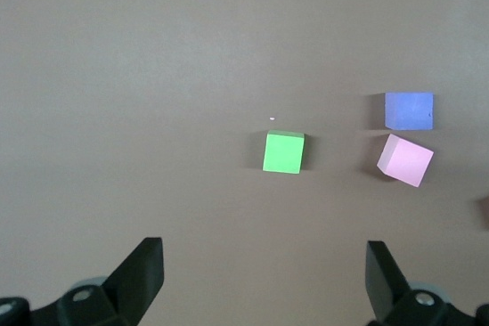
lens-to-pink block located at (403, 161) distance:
547mm
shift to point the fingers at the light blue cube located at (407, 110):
right by 198mm / up by 57mm
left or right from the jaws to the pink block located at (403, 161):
right
